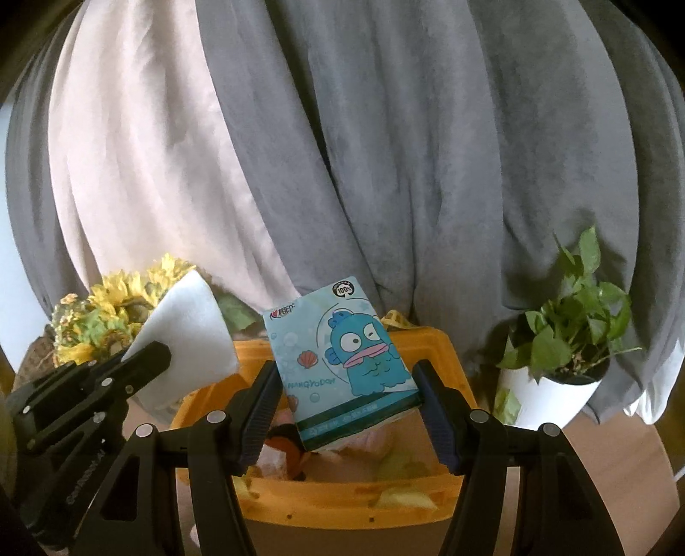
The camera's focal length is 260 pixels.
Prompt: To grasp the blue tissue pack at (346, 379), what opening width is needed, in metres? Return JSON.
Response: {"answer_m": 0.050}

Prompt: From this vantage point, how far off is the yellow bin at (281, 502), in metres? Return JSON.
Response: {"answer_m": 0.146}

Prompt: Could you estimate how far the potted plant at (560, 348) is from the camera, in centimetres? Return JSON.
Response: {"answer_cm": 16.2}

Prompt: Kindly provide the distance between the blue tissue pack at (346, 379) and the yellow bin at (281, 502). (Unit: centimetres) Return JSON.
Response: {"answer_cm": 13.8}

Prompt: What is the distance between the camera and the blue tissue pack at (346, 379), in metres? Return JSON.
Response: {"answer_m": 0.103}

